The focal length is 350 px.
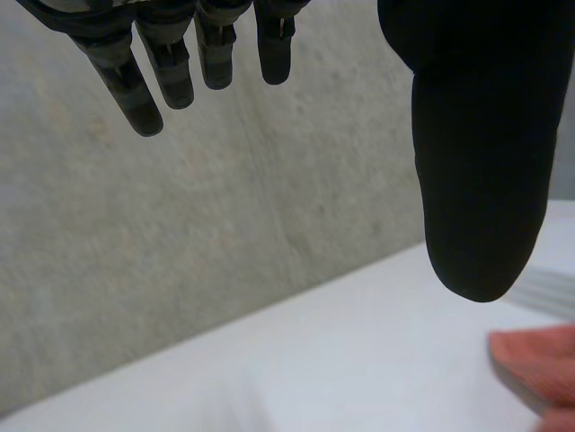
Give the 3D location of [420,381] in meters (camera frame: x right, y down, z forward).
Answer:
(0.153, 0.187, 0.404)

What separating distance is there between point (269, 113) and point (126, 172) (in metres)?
0.281

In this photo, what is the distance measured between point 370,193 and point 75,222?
0.567 meters

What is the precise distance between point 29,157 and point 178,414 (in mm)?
457

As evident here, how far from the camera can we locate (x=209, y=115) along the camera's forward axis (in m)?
0.644

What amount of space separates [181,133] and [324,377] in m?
0.465

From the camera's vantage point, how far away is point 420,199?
807 mm

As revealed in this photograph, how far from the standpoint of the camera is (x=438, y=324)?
0.501 m

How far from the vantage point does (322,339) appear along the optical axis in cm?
53.8

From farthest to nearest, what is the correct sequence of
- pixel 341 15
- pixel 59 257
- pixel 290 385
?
pixel 341 15
pixel 59 257
pixel 290 385

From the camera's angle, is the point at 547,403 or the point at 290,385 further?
the point at 290,385

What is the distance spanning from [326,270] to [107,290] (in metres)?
0.418

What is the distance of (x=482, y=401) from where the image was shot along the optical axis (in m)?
0.350

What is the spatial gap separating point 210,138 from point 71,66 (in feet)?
0.804

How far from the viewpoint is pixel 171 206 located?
0.635 metres

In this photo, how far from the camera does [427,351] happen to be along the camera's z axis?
451 millimetres

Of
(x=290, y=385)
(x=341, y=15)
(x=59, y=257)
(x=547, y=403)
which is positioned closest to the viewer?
(x=547, y=403)

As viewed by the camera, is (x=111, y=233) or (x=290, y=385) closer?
(x=290, y=385)

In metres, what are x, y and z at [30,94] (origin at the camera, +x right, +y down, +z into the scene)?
(-0.407, -0.196, 0.553)

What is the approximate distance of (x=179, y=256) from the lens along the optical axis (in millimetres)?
647

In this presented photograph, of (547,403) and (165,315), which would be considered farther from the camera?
(165,315)

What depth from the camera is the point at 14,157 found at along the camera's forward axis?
554 mm

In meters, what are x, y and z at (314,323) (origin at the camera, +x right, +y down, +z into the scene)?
(0.045, 0.175, 0.592)
